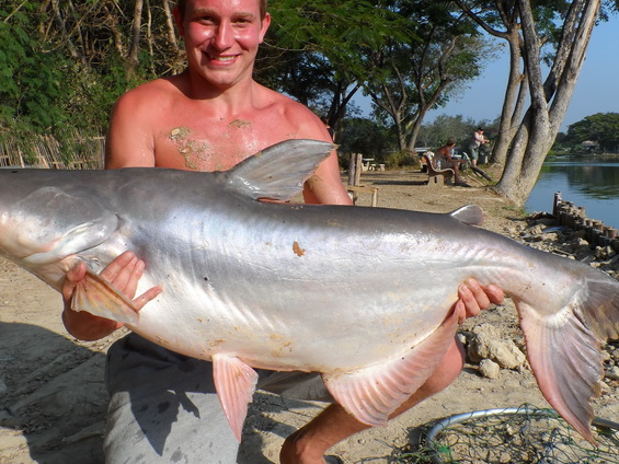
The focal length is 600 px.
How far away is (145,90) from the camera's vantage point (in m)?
2.76

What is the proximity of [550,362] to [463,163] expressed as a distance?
736 inches

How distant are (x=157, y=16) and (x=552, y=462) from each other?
551 inches

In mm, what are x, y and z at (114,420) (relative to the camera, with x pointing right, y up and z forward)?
(-807, -780, 2490)

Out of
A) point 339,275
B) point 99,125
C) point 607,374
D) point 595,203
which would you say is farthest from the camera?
point 595,203

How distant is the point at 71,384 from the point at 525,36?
14.0 metres

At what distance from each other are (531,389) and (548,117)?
467 inches

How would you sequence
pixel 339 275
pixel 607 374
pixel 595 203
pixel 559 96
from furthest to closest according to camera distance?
pixel 595 203
pixel 559 96
pixel 607 374
pixel 339 275

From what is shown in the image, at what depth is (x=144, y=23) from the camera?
46.3 ft

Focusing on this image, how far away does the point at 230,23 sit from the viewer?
8.57ft

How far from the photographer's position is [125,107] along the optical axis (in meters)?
2.69

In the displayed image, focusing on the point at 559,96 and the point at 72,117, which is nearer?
the point at 72,117

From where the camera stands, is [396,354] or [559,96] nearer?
[396,354]

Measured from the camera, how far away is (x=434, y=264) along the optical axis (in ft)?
6.95

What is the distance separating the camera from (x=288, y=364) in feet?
6.93

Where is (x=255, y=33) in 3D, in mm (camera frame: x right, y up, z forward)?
(-245, 905, 2704)

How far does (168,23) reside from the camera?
13598 mm

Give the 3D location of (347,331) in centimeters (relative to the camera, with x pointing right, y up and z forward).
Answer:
(13, -34, 209)

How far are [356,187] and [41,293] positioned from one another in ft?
21.5

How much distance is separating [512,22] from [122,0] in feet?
37.0

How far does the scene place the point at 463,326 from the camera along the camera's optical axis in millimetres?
4935

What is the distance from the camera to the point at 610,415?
11.3 ft

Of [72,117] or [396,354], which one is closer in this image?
[396,354]
